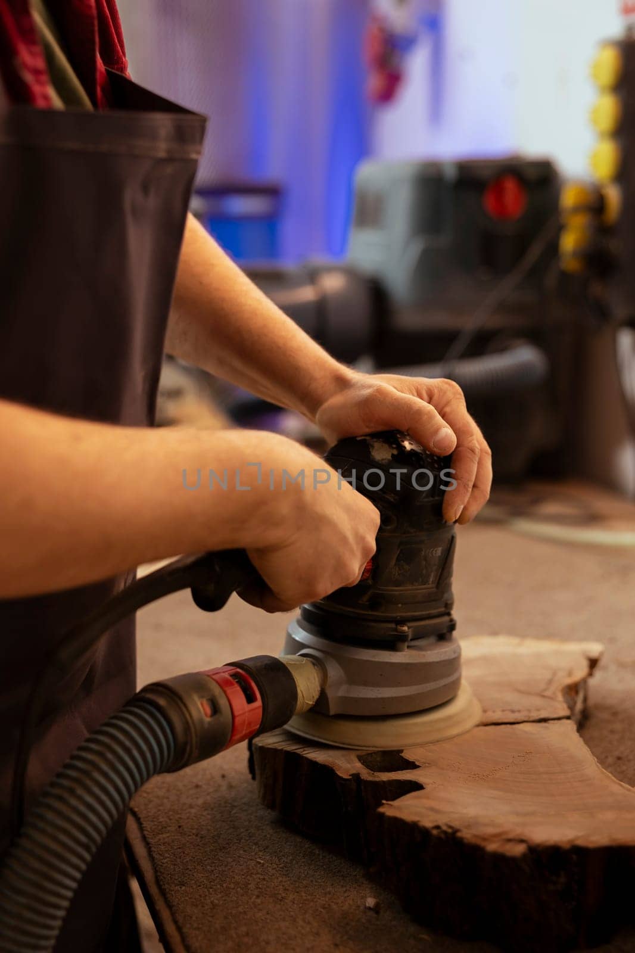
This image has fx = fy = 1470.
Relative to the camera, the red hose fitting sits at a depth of 1.026 m.
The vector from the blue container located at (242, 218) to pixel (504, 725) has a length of 1.859 m.
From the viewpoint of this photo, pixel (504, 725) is 1.145 m away.
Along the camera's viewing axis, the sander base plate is 1.105 m out.
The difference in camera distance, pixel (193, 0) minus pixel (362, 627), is 1.566 m.
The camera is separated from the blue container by 2.846 m.
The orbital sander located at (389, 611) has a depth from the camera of 1.100 m.
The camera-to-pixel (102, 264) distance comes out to 0.947 m.
